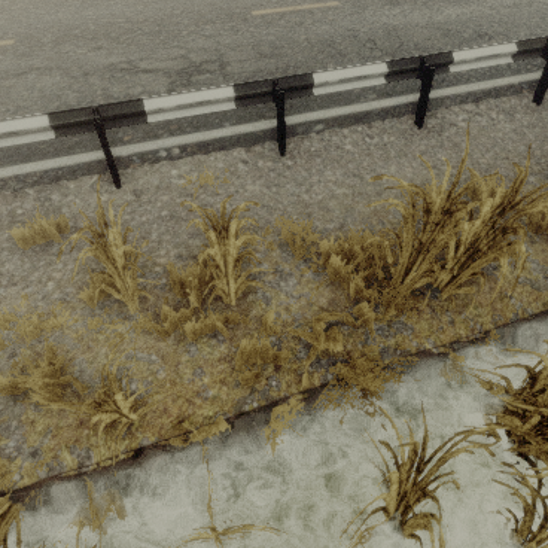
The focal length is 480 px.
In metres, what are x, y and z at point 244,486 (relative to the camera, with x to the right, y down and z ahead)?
(-0.21, 1.69, 4.06)

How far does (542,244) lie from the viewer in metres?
4.86

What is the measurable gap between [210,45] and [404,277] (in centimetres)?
559

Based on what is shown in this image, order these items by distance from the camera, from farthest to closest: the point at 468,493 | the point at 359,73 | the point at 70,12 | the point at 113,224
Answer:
the point at 70,12, the point at 359,73, the point at 468,493, the point at 113,224

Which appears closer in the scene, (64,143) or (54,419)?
(54,419)

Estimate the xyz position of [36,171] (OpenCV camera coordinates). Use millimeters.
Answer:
(-2783, -1234, 5748)

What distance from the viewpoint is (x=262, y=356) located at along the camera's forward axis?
4.09 m

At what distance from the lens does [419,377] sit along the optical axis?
4.32 meters

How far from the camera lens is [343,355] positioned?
4253 millimetres

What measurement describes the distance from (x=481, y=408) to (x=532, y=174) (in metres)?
3.13

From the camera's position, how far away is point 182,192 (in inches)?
221

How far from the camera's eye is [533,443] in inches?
134

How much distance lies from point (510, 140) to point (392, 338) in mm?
3660

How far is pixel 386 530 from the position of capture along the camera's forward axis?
3.83 meters

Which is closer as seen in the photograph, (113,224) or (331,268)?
(113,224)

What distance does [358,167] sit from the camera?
5.82 metres

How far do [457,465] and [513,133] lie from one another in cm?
445

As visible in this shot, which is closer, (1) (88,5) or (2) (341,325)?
(2) (341,325)

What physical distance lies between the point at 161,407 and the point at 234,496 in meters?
0.92

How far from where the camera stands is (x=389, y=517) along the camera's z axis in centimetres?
353

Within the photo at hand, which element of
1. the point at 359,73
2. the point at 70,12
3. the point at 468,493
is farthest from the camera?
the point at 70,12

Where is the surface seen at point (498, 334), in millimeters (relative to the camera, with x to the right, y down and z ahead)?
(2138, 556, 4456)

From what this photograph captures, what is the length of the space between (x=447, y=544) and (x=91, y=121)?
207 inches
